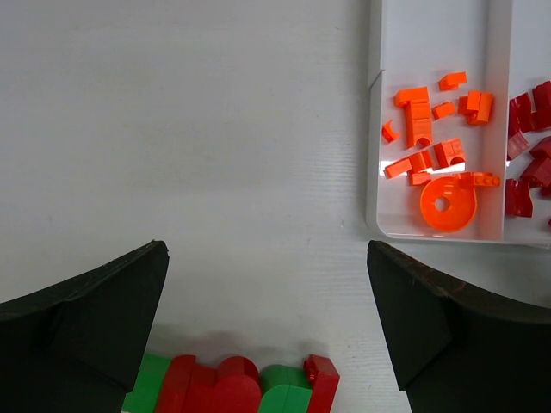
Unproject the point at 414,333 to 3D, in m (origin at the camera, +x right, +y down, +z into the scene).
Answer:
(0.040, 0.036, 0.099)

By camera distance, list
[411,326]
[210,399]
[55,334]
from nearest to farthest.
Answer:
[55,334] < [411,326] < [210,399]

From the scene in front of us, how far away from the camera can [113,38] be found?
0.305m

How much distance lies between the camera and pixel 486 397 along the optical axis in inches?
2.69

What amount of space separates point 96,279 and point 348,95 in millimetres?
265

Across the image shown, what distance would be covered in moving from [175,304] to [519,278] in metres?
0.309

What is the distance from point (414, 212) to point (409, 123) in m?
0.077

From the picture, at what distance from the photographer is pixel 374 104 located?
0.284 meters

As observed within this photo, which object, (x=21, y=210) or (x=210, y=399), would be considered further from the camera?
(x=21, y=210)

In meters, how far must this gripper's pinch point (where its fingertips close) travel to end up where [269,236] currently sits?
0.151

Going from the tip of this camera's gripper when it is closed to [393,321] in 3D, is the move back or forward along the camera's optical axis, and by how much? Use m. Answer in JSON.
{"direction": "back", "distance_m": 0.032}

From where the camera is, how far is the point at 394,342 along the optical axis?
11.6 cm

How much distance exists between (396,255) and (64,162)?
0.305m

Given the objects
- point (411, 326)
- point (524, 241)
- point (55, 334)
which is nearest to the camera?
point (55, 334)

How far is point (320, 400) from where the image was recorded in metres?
0.268

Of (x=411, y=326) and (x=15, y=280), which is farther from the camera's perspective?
(x=15, y=280)

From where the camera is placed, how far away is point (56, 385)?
0.256 feet

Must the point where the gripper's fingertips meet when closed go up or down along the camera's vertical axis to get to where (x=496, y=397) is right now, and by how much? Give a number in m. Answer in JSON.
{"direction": "down", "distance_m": 0.020}

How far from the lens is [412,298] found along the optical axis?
99 mm

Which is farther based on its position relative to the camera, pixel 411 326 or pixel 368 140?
pixel 368 140

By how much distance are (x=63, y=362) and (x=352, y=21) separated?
32.7 cm

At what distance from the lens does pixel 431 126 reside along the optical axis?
0.970ft

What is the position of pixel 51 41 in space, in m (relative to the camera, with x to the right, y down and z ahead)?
(-0.207, -0.155, 0.305)

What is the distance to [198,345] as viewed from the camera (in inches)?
11.80

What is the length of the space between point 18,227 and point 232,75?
23.9 centimetres

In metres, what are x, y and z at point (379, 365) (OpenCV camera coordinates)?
(0.090, 0.137, 0.298)

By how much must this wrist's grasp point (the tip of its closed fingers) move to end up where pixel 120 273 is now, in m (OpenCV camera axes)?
(-0.045, 0.004, -0.041)
